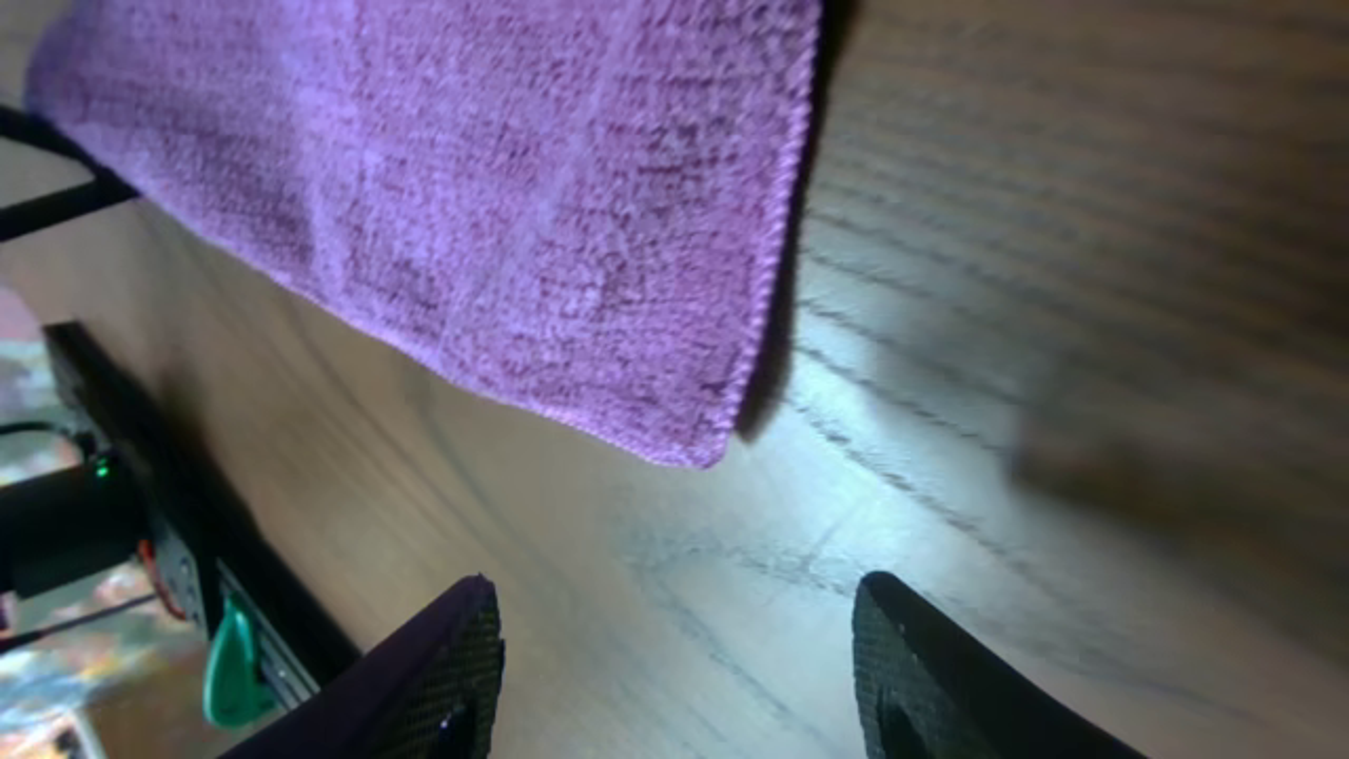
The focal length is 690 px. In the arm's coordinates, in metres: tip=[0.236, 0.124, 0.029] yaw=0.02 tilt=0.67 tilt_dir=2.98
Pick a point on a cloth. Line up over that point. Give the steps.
Cloth: at (494, 169)
Going straight down, the gripper lands at: (818, 501)
Error right in the image ≈ -0.084 m
Error up in the image ≈ 0.059 m
Image right, in the arm's axes = (cos(yaw), sin(yaw)) = (cos(0.02), sin(0.02)) = (1.000, 0.020)
Image up, in the arm's axes = (-sin(yaw), cos(yaw)) = (-0.020, 1.000)
Move = error right × image right + error up × image up = -0.084 × (1.000, 0.020) + 0.059 × (-0.020, 1.000) = (-0.085, 0.057) m
Target = tip + move = (0.236, 0.124) + (-0.085, 0.057) = (0.151, 0.181) m
Length of the move = √((-0.085)² + 0.057²) = 0.102 m
Lined up already (within 0.02 m)? 0.102 ≥ 0.02, so no
